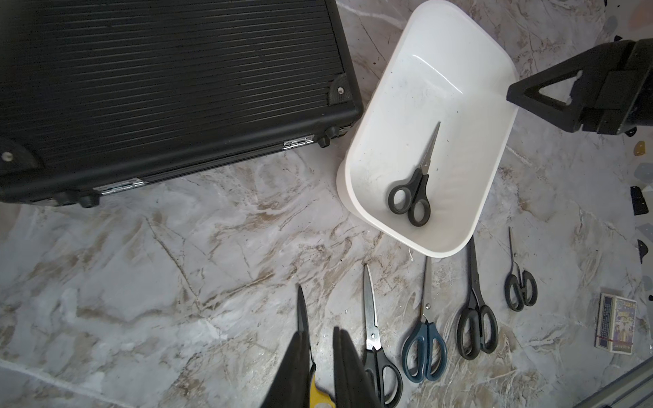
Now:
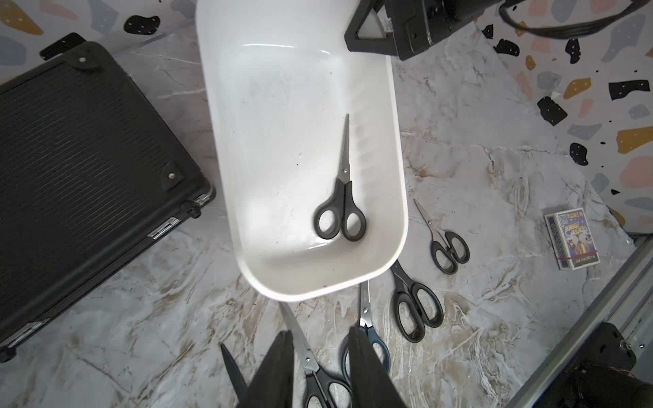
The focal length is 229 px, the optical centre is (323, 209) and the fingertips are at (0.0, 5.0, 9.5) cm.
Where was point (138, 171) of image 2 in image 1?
[310, 68]
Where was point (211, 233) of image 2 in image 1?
[324, 170]
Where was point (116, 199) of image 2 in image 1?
[278, 87]
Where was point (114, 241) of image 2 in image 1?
[260, 131]
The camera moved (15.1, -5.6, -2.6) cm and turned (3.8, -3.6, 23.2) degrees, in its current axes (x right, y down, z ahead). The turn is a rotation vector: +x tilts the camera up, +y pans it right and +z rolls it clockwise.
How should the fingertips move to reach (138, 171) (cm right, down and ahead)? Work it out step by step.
In image 1: (310, 68)
Lens distortion: small
Without the rotation = (310, 68) rotated by (-3.8, 3.6, -23.2) degrees = (275, 102)
Parallax in x = 275 - 138 = 137 px
Pixels from centre = 275 - 323 = -48 px
Depth = (focal length * move right - pixels from centre * move ahead) / parallax = (229 * 15.1 - (-48) * (-2.6)) / 137 = (3457.9 - 124.8) / 137 = 3333.1 / 137 = 24.3 cm
Right of the camera ~ -19.6 cm
Down from the camera ~ -3.8 cm
Offset = (right, down, depth) - fingertips = (-19.6, -3.8, 24.3) - (0.0, 5.0, 9.5) = (-19.6, -8.8, 14.8) cm
Is that point where the fingertips would close? no
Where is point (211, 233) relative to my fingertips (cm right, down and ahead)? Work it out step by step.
In image 1: (324, 170)
Lens distortion: small
Without the rotation = (324, 170) rotated by (-3.8, 3.6, -23.2) degrees = (326, 185)
Parallax in x = 326 - 211 = 115 px
Pixels from centre = 326 - 323 = 3 px
Depth = (focal length * move right - pixels from centre * move ahead) / parallax = (229 * 15.1 - 3 * (-2.6)) / 115 = (3457.9 - (-7.8)) / 115 = 3465.7 / 115 = 30.1 cm
Right of the camera ~ -14.7 cm
Down from the camera ~ 3.0 cm
Offset = (right, down, depth) - fingertips = (-14.7, 3.0, 30.1) - (0.0, 5.0, 9.5) = (-14.7, -2.0, 20.6) cm
Is that point where the fingertips would close? no
